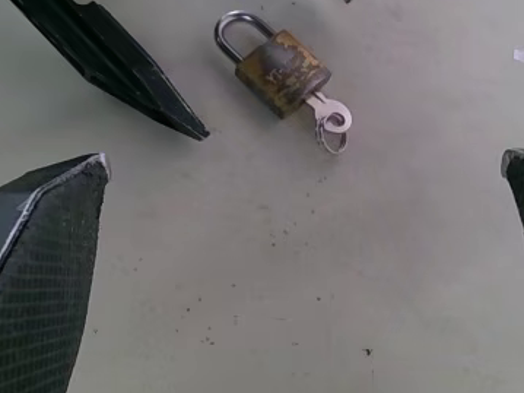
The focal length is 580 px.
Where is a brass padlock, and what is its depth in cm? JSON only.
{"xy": [283, 73], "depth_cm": 19.7}
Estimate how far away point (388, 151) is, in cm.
20.0
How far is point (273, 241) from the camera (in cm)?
18.2
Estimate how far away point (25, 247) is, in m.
0.07
